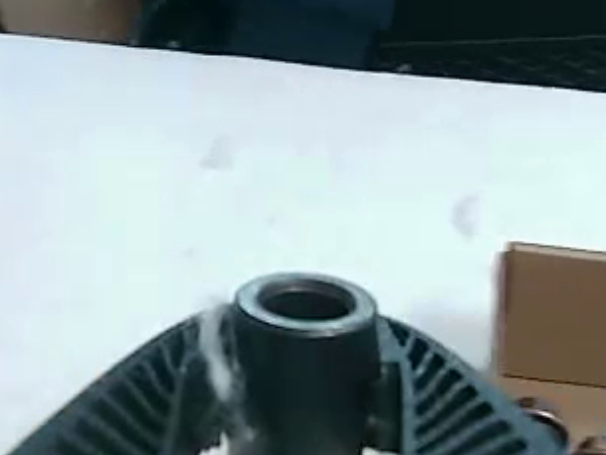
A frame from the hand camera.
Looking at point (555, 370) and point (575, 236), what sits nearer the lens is point (555, 370).
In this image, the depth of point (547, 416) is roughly 23.7 cm.
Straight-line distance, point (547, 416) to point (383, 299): 7.5 cm.
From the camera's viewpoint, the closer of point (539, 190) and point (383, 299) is point (383, 299).
